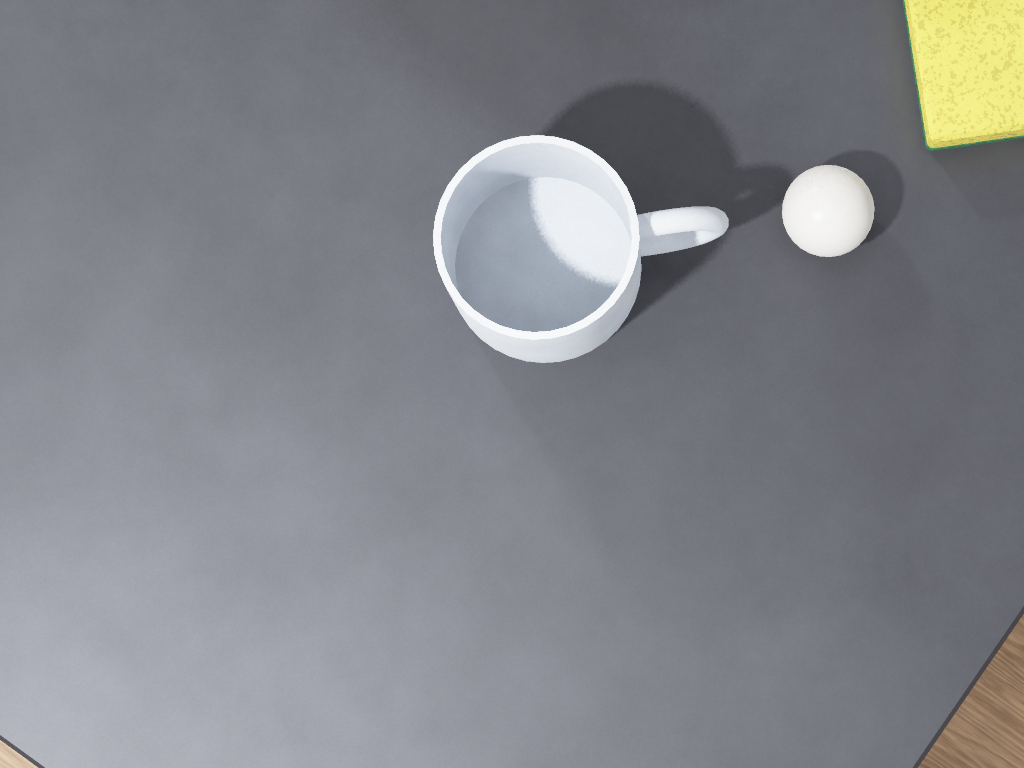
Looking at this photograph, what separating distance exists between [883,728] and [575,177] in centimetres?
26.2

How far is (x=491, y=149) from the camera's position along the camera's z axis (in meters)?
1.171

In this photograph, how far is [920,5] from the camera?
122.7cm

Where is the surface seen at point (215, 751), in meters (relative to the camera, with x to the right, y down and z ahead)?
(-0.124, 0.153, 1.235)

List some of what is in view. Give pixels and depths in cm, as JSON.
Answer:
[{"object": "mug", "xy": [551, 246], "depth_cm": 124.5}]

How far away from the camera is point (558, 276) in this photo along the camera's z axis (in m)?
1.244

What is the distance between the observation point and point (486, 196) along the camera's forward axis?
1.244 m

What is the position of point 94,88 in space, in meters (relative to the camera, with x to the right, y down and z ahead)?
(-0.179, -0.127, 1.267)

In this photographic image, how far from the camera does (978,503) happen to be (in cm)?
122.9

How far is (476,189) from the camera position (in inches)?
47.82

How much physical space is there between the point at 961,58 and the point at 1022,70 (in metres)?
0.025

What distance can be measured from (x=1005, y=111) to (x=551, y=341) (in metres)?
0.216

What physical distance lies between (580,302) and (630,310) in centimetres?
2.1

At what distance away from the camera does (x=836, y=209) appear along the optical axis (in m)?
1.207

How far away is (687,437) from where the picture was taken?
1.238 meters
